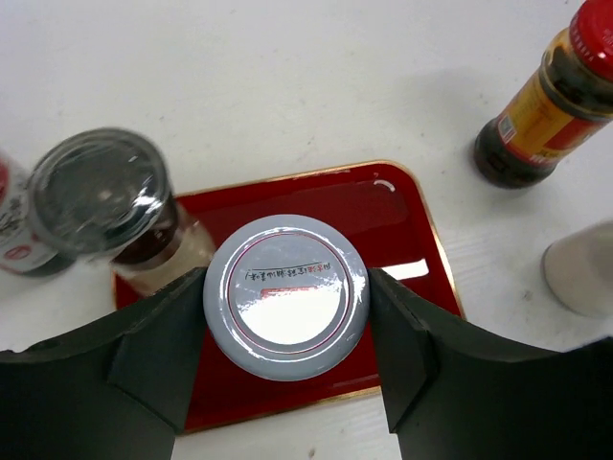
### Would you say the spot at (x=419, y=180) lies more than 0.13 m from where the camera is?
Yes

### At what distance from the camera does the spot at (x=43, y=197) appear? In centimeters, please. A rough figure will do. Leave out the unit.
16

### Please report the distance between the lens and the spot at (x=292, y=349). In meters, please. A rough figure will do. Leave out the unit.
0.13

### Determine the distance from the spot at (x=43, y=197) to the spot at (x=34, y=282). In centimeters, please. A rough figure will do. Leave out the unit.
16

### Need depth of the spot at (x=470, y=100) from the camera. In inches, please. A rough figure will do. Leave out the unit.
14

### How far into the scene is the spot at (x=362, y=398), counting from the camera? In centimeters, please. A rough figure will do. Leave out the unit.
26

